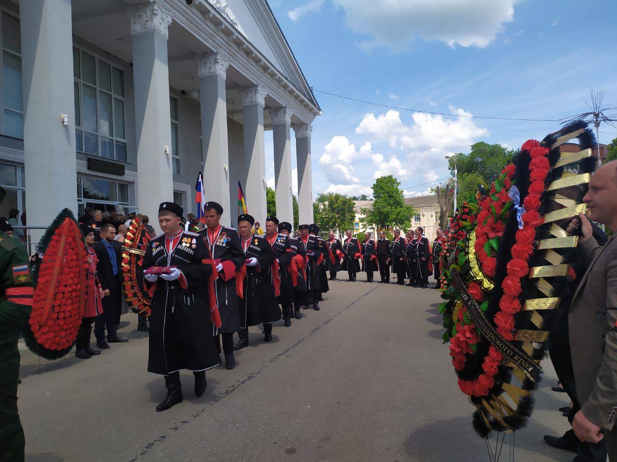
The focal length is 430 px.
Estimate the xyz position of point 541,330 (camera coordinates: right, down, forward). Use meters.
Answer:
(1.26, 0.54, 2.32)

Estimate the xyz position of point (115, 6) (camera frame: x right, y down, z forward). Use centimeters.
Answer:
(-636, -741, 1416)

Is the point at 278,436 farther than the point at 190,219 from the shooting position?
No

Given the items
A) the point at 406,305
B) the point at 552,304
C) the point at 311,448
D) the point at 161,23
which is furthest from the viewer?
the point at 161,23

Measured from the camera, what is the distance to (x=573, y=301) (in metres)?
2.19

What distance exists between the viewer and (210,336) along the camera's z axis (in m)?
4.78

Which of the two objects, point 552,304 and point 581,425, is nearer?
point 581,425

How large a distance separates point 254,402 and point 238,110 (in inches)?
958

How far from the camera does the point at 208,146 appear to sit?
18.0 metres

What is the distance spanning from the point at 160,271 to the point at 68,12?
31.7 feet

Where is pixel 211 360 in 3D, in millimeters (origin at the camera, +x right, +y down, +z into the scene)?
(-1064, 1425, 4719)

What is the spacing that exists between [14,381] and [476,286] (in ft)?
10.0

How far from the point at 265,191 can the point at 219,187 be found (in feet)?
14.3

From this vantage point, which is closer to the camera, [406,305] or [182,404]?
[182,404]

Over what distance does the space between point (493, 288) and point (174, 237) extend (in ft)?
11.2

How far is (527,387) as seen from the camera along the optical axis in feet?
8.04

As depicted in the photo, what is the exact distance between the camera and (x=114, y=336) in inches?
309

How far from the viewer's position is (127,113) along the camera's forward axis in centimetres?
1827

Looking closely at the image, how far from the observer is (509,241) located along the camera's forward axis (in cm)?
246

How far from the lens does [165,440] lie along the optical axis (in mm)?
3779

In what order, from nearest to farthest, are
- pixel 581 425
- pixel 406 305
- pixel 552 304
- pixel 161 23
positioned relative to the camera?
pixel 581 425 < pixel 552 304 < pixel 406 305 < pixel 161 23

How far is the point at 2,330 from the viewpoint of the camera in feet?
9.02

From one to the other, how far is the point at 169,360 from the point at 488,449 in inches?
122
